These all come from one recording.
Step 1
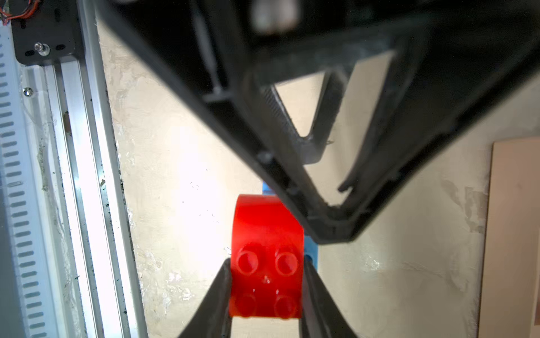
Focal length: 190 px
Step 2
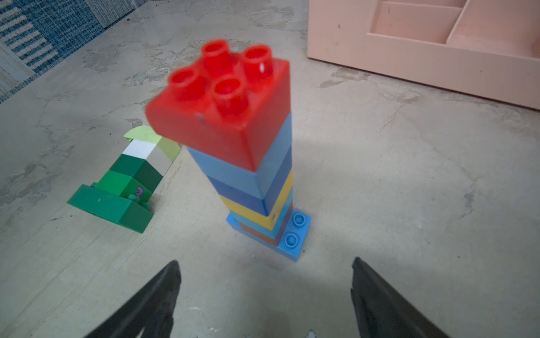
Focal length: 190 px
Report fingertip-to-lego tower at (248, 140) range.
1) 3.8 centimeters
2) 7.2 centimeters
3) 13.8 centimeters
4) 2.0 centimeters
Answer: 2
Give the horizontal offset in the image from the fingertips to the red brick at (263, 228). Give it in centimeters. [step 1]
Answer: left 0.2 centimeters
